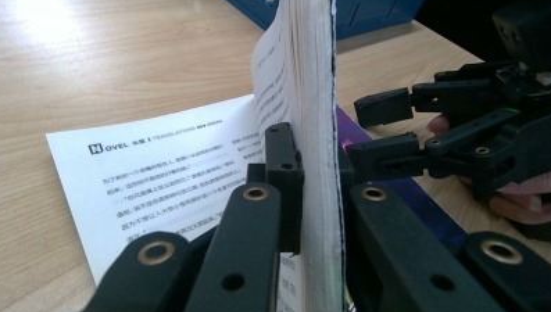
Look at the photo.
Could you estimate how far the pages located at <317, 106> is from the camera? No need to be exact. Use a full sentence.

Seen from the camera, the pages located at <317, 106> lies at a depth of 7 centimeters.

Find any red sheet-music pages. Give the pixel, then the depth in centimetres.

The camera can't see the red sheet-music pages from here.

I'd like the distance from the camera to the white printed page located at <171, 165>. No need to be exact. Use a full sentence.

The white printed page located at <171, 165> lies at roughly 17 centimeters from the camera.

